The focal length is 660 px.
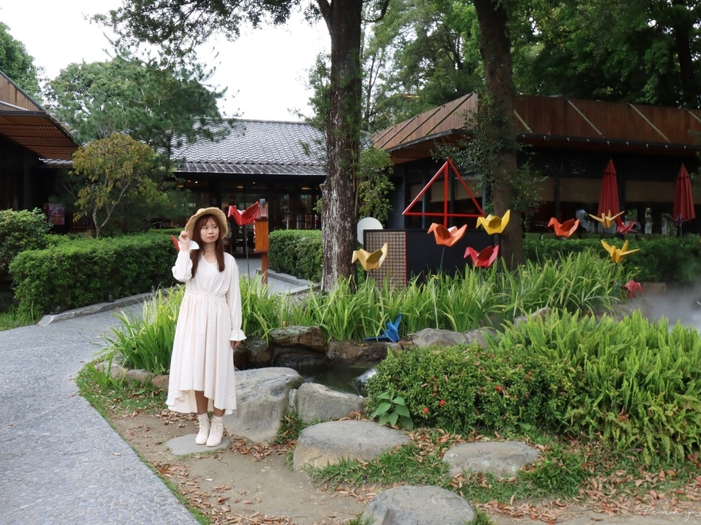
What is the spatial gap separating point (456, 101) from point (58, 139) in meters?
8.69

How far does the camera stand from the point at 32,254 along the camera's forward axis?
9011 mm

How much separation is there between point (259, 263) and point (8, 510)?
1419cm

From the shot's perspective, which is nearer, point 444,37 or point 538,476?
point 538,476

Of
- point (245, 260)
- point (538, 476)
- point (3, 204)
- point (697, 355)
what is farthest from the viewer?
point (245, 260)

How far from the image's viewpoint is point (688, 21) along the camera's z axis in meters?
16.5

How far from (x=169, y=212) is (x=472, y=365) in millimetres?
11265

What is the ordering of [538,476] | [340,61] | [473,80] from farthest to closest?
[473,80] > [340,61] > [538,476]

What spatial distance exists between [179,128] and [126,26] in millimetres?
5652

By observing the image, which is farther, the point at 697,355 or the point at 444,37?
the point at 444,37

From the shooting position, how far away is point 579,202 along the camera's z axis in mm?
15000

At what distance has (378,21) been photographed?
34.7 ft

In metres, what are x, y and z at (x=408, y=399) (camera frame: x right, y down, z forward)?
(0.39, 0.92, 4.42)

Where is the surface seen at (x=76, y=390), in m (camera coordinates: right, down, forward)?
(-2.43, 1.14, 5.82)

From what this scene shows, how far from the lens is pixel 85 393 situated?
5708 mm

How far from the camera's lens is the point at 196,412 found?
183 inches

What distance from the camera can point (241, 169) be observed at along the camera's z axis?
1962cm

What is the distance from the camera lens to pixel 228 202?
20504 mm

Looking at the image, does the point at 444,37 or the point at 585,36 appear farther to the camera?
the point at 444,37

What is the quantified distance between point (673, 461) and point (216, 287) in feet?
10.2

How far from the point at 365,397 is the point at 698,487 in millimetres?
2546

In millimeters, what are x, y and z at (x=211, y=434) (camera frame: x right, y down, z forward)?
(-981, 1214, 4618)

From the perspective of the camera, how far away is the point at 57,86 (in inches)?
1150
